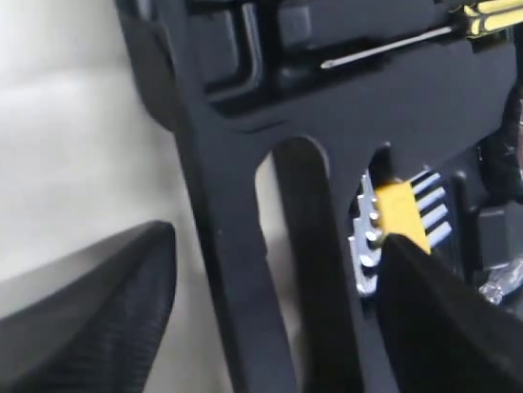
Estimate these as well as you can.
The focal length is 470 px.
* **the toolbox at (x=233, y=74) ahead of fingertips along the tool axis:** 2.7 cm.
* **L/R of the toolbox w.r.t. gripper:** Left.
